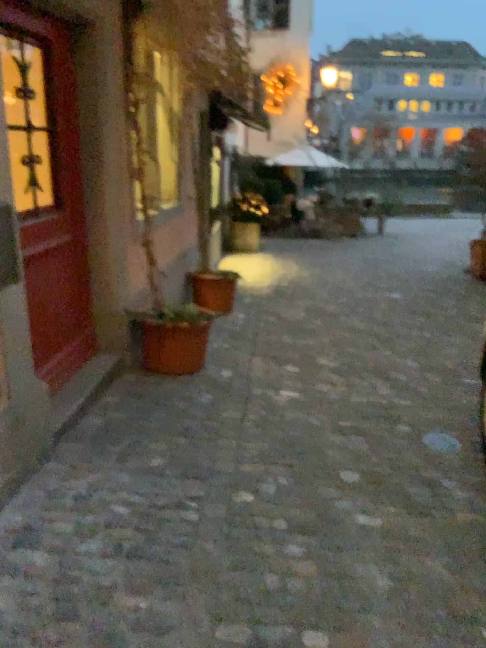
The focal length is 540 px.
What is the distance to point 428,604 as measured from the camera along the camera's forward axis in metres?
1.65

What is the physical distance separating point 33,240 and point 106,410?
0.96 metres

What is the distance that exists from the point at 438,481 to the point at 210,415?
3.91 feet

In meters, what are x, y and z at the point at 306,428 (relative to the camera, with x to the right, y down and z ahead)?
(0.34, 0.58, 2.84)

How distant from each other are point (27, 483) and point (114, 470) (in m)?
0.34

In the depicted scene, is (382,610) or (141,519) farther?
(141,519)

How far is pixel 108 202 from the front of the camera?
128 inches

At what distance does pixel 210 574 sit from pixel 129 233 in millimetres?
2309

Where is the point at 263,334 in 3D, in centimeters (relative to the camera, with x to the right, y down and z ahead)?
(18, 15, 457)

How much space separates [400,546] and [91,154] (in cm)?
258

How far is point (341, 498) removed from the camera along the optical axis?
2.20 m

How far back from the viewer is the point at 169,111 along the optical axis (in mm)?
4594

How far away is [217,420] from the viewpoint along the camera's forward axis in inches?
113

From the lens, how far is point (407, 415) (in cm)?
305

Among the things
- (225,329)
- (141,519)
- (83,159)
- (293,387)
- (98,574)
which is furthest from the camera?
(225,329)

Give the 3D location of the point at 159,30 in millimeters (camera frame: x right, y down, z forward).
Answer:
(-514, -1784, 3375)

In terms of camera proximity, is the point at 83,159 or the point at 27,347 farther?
the point at 83,159

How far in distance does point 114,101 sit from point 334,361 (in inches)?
89.1

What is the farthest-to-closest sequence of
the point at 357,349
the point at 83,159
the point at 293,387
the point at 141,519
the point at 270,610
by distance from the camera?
the point at 357,349 → the point at 293,387 → the point at 83,159 → the point at 141,519 → the point at 270,610

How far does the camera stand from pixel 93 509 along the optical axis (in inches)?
80.8

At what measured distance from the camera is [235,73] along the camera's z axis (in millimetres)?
4223

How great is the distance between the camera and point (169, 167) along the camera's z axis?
4.78 m

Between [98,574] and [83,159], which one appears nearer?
[98,574]
